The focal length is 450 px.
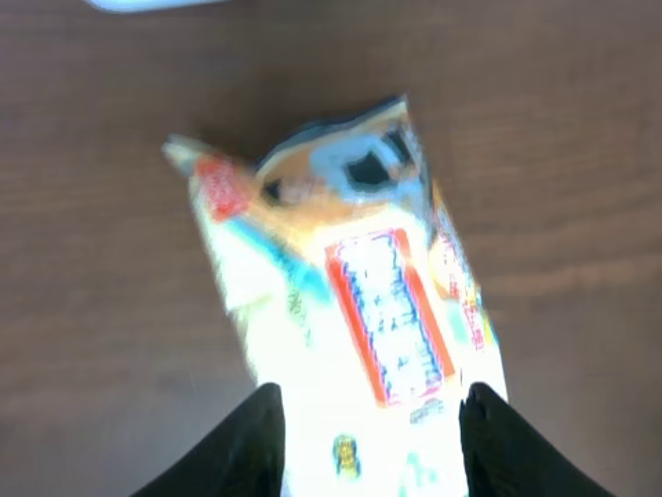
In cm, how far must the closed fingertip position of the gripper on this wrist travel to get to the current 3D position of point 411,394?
11.6

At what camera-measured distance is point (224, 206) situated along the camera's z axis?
0.644 feet

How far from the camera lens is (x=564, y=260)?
0.849 feet

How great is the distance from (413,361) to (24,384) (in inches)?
7.19

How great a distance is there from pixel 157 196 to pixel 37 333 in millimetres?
85

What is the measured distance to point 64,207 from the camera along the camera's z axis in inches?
9.02

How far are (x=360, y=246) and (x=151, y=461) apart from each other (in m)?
0.15

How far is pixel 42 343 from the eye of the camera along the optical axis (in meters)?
0.22

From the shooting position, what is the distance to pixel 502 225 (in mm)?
256

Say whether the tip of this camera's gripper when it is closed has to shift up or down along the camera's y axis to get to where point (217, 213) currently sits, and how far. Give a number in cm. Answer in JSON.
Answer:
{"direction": "up", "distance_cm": 4.9}

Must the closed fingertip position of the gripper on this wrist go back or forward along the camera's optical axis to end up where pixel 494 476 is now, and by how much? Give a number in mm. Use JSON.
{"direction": "back", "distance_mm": 33}

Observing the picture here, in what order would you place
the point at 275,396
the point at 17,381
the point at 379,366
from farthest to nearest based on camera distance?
1. the point at 17,381
2. the point at 379,366
3. the point at 275,396

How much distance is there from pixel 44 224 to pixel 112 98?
0.231 feet

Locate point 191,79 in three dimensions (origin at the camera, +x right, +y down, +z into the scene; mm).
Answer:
(-73, -89, 241)

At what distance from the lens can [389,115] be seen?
0.24 m

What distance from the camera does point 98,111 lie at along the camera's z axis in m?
0.23

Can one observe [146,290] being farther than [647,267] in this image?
No

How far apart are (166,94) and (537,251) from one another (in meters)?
0.22

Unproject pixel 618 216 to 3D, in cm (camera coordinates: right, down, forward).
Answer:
(18.0, -2.0, 26.5)

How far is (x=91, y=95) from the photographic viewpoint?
0.770 ft

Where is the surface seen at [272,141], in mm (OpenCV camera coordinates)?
(-31, -57, 244)

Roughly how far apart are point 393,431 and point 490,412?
0.454 feet

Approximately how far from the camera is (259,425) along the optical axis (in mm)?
81

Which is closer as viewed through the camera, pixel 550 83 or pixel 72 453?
pixel 72 453

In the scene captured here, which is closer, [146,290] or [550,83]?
[146,290]

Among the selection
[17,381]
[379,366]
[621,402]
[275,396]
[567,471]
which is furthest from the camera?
[621,402]

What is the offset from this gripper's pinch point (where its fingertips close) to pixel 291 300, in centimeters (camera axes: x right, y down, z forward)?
(-2.4, -1.1, 10.5)
